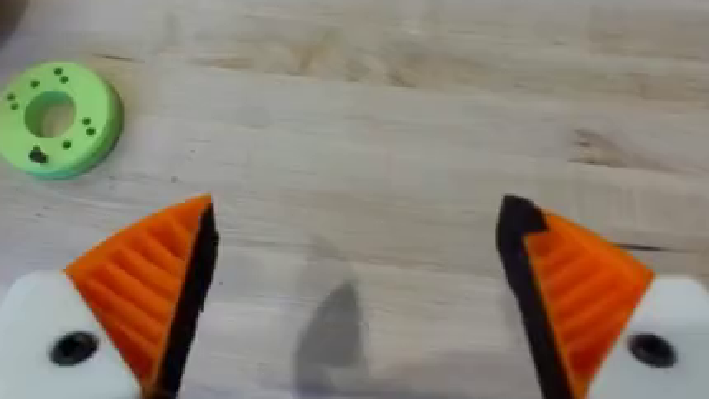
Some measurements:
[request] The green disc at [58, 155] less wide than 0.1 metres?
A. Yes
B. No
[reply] A
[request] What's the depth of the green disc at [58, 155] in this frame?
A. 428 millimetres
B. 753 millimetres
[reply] A
